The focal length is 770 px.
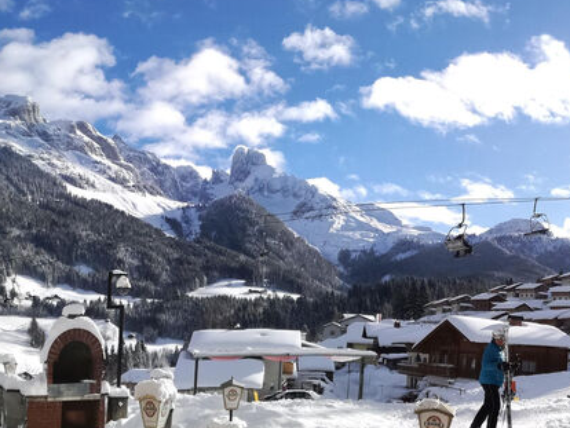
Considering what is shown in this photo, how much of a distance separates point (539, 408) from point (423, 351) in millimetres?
31287

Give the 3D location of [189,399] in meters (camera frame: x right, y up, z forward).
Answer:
(-2.48, -4.86, 20.58)

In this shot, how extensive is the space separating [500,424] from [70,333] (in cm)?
1006

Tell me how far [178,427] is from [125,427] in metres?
2.05

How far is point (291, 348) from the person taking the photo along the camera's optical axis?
114ft

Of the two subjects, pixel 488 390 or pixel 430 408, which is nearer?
pixel 430 408

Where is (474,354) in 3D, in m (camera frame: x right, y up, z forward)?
(11.44, -8.47, 46.37)

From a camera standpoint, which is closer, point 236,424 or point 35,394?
point 236,424

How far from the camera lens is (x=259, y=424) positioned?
49.5ft

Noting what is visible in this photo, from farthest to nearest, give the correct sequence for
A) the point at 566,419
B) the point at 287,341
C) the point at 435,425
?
the point at 287,341 > the point at 566,419 > the point at 435,425

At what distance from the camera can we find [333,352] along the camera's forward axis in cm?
2960

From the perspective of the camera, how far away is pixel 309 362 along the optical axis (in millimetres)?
78331

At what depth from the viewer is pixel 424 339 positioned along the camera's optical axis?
49.3 meters

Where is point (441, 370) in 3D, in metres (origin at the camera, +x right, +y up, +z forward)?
(9.70, -9.71, 47.72)

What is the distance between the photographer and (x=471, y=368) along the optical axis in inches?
1826

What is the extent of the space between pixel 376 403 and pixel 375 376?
45.1 meters

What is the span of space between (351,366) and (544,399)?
162ft

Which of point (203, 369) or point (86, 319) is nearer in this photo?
point (86, 319)

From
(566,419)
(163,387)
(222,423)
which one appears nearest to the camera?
(163,387)

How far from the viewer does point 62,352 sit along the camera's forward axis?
18778 millimetres

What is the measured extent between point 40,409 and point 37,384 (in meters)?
0.53

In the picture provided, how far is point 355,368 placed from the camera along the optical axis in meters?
71.9

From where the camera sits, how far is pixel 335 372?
2869 inches
